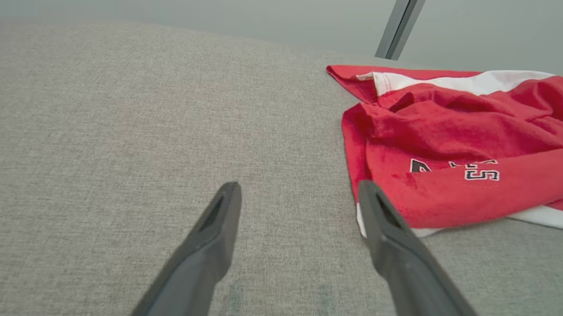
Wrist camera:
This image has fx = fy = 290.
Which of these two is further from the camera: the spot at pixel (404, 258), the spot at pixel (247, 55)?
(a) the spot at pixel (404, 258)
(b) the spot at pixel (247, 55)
b
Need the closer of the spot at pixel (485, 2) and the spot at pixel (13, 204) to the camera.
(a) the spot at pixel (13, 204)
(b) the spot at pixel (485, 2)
a
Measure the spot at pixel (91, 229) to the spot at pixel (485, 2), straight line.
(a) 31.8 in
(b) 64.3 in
a
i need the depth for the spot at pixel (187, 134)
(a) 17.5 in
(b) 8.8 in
b
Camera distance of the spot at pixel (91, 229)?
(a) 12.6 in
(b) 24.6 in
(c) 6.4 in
c
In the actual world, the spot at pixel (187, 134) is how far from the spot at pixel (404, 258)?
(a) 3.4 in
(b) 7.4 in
b
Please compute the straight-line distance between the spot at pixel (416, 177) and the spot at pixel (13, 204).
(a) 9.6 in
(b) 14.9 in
a
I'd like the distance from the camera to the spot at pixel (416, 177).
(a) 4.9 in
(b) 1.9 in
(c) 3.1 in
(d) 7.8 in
d
